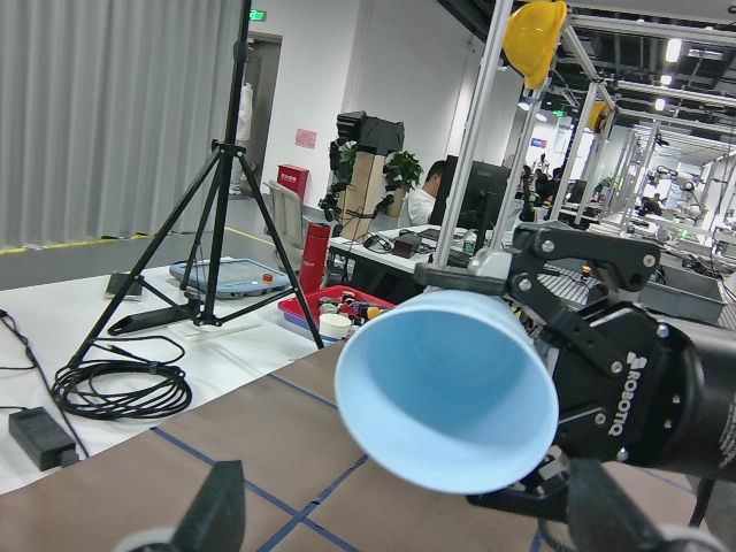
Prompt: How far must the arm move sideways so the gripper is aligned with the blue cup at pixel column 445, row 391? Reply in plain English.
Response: That's 2.5 cm right.

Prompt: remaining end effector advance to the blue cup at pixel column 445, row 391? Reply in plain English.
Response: 11.3 cm forward.

